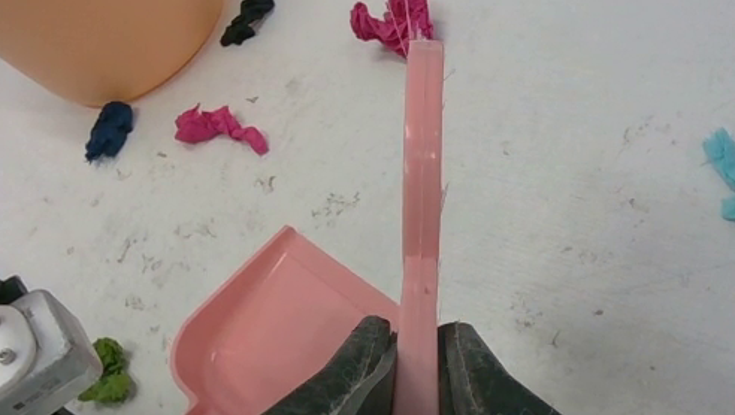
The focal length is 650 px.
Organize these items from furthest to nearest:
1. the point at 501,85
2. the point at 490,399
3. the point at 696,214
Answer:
the point at 501,85 > the point at 696,214 > the point at 490,399

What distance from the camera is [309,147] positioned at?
51.7 centimetres

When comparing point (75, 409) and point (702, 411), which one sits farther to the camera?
point (75, 409)

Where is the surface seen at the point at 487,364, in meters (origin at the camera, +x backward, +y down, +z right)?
(-0.107, 0.027, 0.020)

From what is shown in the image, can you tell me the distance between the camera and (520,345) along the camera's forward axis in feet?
1.196

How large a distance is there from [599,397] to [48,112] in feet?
1.975

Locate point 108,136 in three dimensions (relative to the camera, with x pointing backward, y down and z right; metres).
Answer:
(-0.605, -0.062, -0.229)

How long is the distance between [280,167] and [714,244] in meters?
0.317

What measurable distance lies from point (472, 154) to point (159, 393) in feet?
0.891

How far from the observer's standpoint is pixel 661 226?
367 mm

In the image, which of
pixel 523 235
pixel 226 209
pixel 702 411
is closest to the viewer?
pixel 702 411

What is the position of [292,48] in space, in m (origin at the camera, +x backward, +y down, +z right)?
(-0.588, -0.138, -0.064)

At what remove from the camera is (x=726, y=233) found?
0.348 m

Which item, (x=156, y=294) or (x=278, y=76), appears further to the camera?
(x=278, y=76)

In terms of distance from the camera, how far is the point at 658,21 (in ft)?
1.460

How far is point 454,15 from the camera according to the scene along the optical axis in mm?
528

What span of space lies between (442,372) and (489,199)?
1.036ft

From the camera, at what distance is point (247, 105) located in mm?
572

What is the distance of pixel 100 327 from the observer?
0.505 metres

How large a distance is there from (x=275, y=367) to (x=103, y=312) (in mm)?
171

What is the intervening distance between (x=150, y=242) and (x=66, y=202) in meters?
0.122

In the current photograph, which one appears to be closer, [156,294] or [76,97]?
[156,294]

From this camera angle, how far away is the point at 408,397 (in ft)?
0.365
